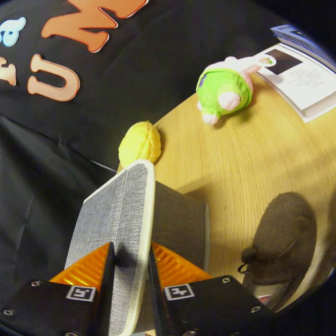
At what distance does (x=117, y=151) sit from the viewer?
975 millimetres

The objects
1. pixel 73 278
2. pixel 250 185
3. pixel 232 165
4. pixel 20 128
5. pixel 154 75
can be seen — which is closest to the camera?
pixel 73 278

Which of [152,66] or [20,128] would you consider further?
[20,128]

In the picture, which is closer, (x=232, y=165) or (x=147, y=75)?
(x=232, y=165)

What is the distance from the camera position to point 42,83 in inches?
20.98

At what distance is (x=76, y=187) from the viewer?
2.958 feet

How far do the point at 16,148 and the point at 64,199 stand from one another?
0.50m

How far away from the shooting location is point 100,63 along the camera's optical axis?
0.48 meters

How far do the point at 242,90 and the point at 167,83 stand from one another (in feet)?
1.29

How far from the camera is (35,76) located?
0.49m

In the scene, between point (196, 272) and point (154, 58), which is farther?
point (154, 58)

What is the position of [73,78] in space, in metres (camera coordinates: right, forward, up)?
(-0.371, 0.538, 0.451)

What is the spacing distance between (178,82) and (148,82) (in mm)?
116

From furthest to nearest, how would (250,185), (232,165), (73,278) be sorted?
(232,165) > (250,185) > (73,278)

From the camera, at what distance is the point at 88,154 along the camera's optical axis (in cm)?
101.0

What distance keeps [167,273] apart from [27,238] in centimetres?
100.4

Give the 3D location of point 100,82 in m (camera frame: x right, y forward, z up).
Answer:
(-0.253, 0.566, 0.412)

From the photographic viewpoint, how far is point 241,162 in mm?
293

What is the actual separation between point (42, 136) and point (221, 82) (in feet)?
3.44

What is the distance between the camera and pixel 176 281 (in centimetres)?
7.6

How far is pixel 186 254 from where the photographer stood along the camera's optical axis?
0.649ft

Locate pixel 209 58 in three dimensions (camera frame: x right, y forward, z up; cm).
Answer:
(17.0, 44.6, 42.2)

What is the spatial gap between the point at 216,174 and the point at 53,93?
2.674 feet
